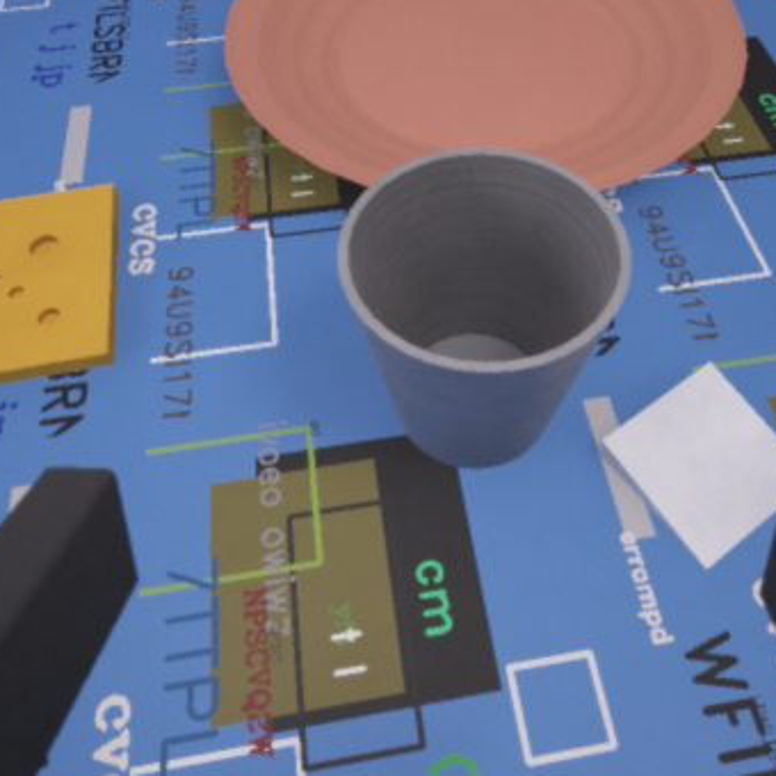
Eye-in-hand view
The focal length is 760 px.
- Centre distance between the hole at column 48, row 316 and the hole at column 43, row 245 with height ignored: 0.039 metres
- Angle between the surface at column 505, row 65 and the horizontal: 0 deg
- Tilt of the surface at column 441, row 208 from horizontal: 81 deg
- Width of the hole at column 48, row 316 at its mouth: 0.009 metres
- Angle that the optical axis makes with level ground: 59 deg
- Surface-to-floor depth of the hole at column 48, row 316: 0.004 metres
